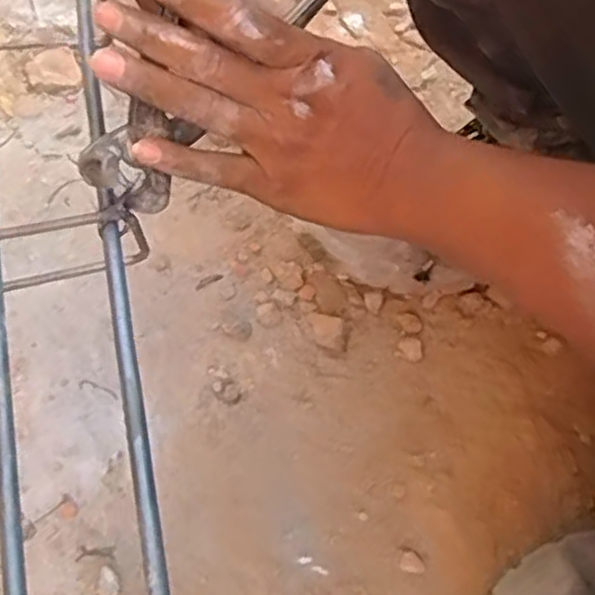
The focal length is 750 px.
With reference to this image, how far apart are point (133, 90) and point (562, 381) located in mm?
414

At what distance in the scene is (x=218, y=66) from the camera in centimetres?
30.8

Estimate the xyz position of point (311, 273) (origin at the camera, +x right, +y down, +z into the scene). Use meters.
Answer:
(0.011, -0.019, 0.594)

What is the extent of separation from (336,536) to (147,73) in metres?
0.321

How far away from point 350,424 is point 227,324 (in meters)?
0.114

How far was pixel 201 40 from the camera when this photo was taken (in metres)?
0.304

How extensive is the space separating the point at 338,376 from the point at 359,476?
73 mm

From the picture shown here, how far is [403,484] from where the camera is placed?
1.699 feet

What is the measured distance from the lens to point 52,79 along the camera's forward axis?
64.6cm

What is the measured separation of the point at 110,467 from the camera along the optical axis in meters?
0.494

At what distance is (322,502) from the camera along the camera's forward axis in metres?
0.507

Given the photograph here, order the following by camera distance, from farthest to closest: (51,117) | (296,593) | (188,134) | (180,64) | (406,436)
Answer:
(51,117) → (406,436) → (296,593) → (188,134) → (180,64)

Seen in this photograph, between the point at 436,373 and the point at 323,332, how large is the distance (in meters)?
0.089

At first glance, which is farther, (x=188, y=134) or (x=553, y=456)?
(x=553, y=456)

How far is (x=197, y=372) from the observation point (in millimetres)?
540

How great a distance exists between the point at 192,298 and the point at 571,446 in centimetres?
29.3

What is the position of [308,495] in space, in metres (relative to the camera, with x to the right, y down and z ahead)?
(0.007, 0.129, 0.509)

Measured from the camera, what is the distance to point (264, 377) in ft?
1.797

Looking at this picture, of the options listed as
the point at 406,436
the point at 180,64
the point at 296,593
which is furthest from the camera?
the point at 406,436

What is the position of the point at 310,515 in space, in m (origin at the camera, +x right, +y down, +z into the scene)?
(0.008, 0.140, 0.503)

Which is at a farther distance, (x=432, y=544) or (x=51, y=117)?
(x=51, y=117)

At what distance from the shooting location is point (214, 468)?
51.1 centimetres

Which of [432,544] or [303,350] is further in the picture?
[303,350]
